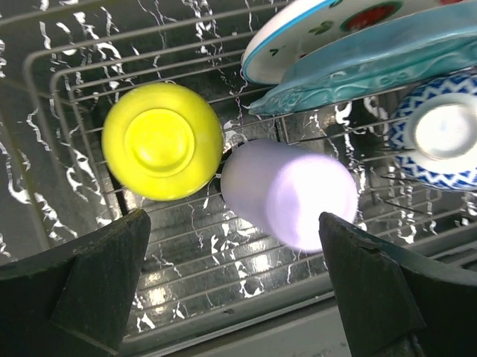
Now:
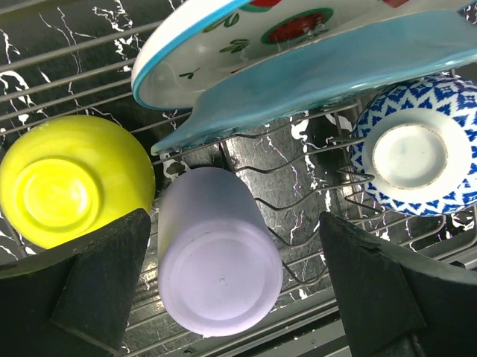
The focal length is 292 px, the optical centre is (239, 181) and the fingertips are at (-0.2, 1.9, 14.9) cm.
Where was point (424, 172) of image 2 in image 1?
[459, 145]
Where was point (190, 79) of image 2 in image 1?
[272, 57]
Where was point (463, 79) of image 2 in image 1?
out of view
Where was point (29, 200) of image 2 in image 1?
[137, 142]
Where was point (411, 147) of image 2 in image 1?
[449, 125]
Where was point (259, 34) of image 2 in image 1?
[343, 19]
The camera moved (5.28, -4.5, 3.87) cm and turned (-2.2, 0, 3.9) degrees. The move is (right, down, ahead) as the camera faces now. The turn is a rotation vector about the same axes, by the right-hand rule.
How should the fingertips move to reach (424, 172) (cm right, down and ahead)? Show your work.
In image 1: (459, 145)
Lens distortion: small
Corrected for the turn = (459, 145) rotated by (2.2, 0, -3.9) degrees = (457, 119)
Parallax in y = 119 - 172 = -53 px
Pixels from centre = 119 - 181 = -62 px
Depth = (focal length · move down - pixels from centre · move ahead) / parallax = (292 · (-4.5) - (-62) · 3.87) / (-53) = (-1314 - (-239.94)) / (-53) = -1074.06 / (-53) = 20.3 cm
Right of the camera ≈ 13.1 cm
Down from the camera ≈ -0.6 cm
From the fingertips = (right, down, depth) - fingertips = (13.1, -0.6, 20.3) - (-0.2, 1.9, 14.9) = (13.3, -2.5, 5.4) cm
Between the fingers? no
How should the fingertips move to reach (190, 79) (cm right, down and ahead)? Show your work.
In image 1: (272, 57)
Lens distortion: small
Corrected for the turn = (272, 57) rotated by (2.2, 0, -3.9) degrees = (264, 42)
Parallax in x = 264 - 190 = 74 px
Pixels from centre = 264 - 239 = 25 px
Depth = (focal length · move right - pixels from centre · move ahead) / parallax = (292 · 5.28 - 25 · 3.87) / 74 = (1541.76 - 96.75) / 74 = 1445.01 / 74 = 19.5 cm
Right of the camera = (x - centre x) · depth / focal length = (190 - 239) · 19.5 / 292 = -3.3 cm
Down from the camera = (y - centre y) · depth / focal length = (79 - 181) · 19.5 / 292 = -6.8 cm
From the fingertips = (right, down, depth) - fingertips = (-3.3, -6.8, 19.5) - (-0.2, 1.9, 14.9) = (-3.1, -8.7, 4.6) cm
Between the fingers? no
